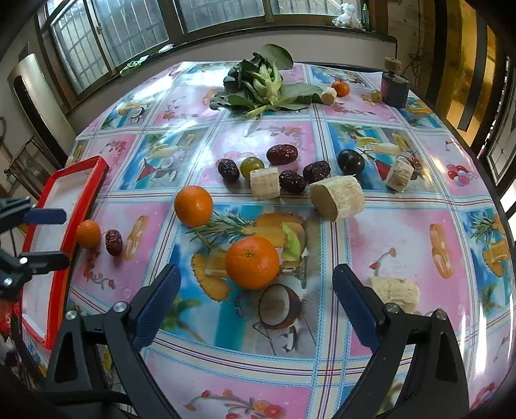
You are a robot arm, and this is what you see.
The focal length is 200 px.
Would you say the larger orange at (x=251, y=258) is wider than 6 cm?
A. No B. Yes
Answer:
A.
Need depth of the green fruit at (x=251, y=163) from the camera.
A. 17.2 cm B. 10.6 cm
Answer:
A.
